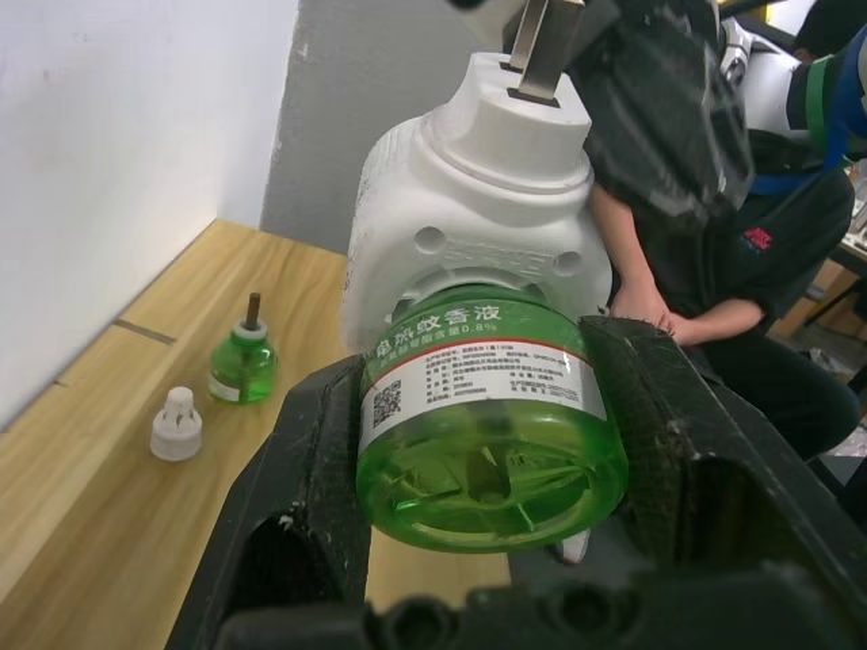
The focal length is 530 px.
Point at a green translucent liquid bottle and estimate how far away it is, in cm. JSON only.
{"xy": [487, 421], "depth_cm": 7.1}
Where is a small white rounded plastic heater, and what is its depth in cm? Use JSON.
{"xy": [474, 215], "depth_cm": 9.3}
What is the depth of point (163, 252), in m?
0.44
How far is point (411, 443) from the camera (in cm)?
7.2
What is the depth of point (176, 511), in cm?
26.5
